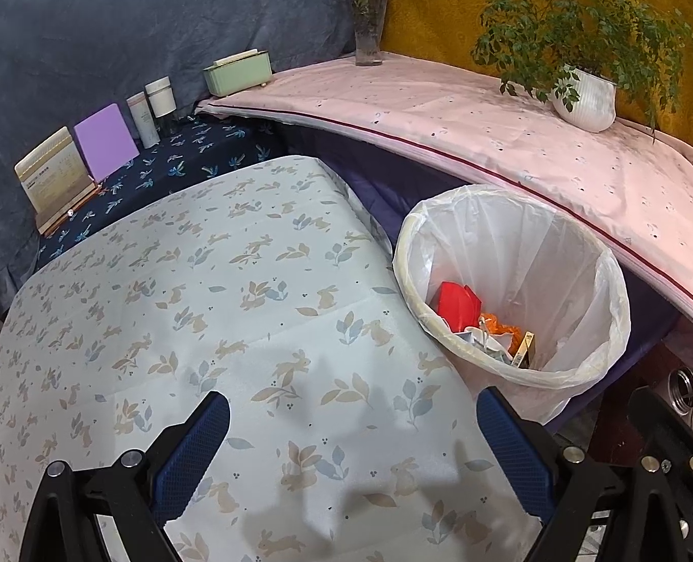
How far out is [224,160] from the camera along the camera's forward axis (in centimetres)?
71.3

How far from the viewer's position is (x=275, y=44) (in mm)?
872

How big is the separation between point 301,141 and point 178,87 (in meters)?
0.50

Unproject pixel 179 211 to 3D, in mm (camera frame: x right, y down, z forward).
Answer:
(-244, -105, 406)

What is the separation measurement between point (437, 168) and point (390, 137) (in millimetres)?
89

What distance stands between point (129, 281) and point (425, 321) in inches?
13.32

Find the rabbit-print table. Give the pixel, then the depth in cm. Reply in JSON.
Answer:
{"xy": [196, 326], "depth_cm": 26.1}

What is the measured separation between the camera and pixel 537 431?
70 mm

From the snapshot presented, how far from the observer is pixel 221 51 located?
777mm

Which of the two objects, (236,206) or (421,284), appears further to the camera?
(236,206)

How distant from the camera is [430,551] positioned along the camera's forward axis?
128mm

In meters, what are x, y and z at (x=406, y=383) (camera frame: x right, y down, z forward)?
(0.041, 0.071, 0.205)

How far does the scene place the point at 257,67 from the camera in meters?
0.75

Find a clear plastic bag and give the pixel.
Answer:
(599, 270)

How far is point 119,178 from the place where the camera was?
2.152 ft

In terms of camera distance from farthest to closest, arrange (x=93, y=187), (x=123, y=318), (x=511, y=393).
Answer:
(x=93, y=187), (x=123, y=318), (x=511, y=393)

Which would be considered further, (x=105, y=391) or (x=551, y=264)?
(x=551, y=264)

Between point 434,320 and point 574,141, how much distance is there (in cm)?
49.8

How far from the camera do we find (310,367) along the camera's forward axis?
0.736ft

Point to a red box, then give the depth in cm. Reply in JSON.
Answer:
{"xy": [456, 298], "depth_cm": 40.2}

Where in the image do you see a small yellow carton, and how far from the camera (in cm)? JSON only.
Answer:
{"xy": [523, 349], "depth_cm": 34.9}
